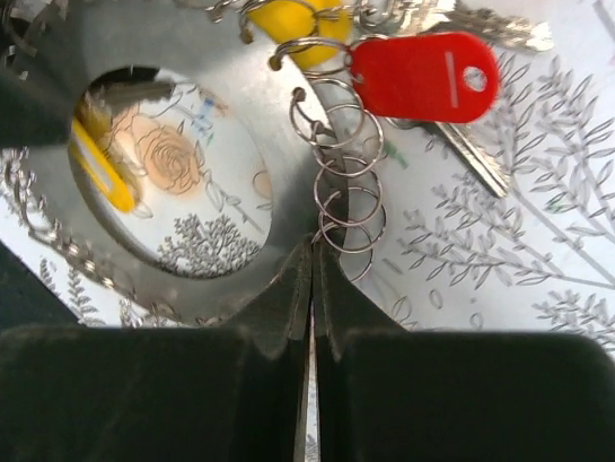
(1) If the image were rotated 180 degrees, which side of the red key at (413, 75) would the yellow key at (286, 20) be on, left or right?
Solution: right
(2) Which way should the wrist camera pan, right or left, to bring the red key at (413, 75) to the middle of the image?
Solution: right
